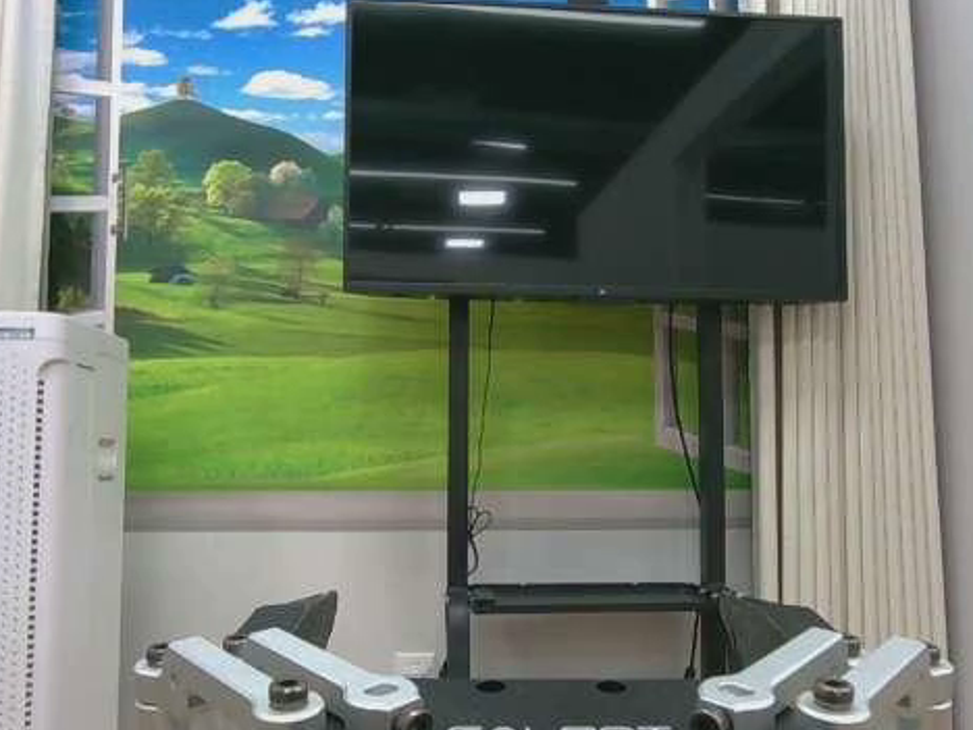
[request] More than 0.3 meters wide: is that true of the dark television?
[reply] Yes.
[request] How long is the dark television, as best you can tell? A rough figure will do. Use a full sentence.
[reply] Judging from the image, the dark television is about 0.9 meters long.
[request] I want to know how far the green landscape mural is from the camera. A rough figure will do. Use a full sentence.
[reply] The distance from the camera to the green landscape mural comes out to 1.7 meters.
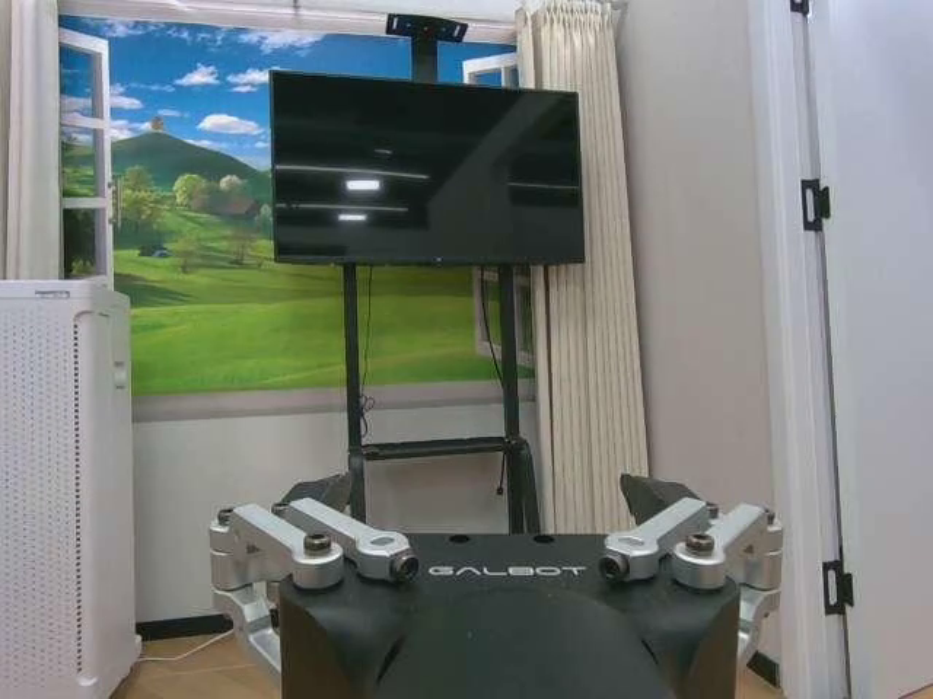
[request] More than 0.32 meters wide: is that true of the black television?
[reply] Yes.
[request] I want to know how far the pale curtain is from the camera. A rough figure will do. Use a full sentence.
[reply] The distance from the camera to the pale curtain comes out to 1.9 meters.
